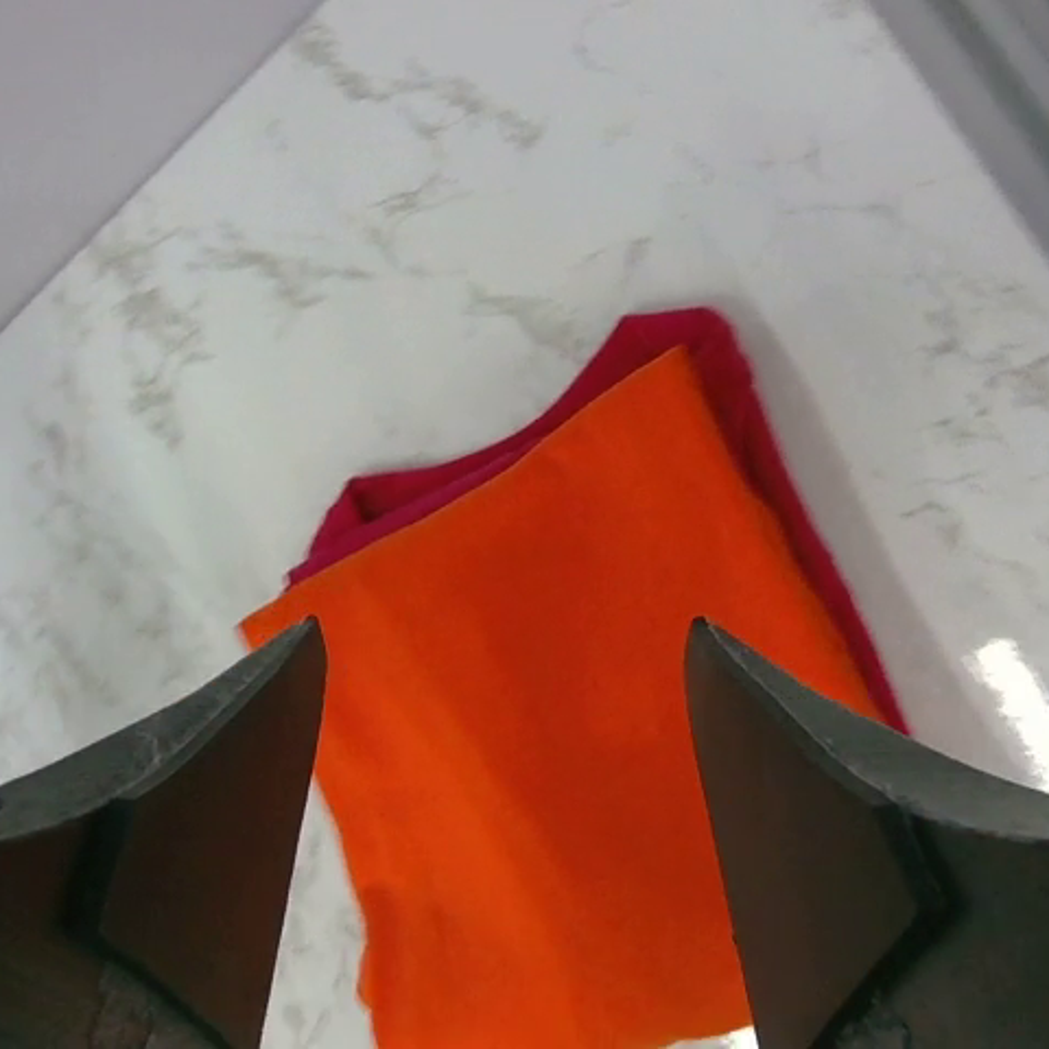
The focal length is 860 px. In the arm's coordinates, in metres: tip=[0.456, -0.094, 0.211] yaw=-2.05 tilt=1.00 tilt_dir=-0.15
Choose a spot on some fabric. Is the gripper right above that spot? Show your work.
Fabric: at (505, 765)
Spot straight below the gripper: (701, 610)
Error right in the picture ≈ -0.068 m
Error up in the picture ≈ -0.055 m
Picture right, in the arm's axes = (cos(yaw), sin(yaw)) = (cos(-2.05), sin(-2.05)) = (-0.461, -0.887)
Picture up, in the arm's axes = (-sin(yaw), cos(yaw)) = (0.887, -0.461)
Move = error right × picture right + error up × picture up = -0.068 × (-0.461, -0.887) + (-0.055) × (0.887, -0.461) = (-0.017, 0.086) m
New position = tip + move = (0.456, -0.094) + (-0.017, 0.086) = (0.439, -0.008) m
Distance to move = √((-0.017)² + 0.086²) = 0.088 m
Lined up (within 0.02 m)? 0.088 ≥ 0.02, so no
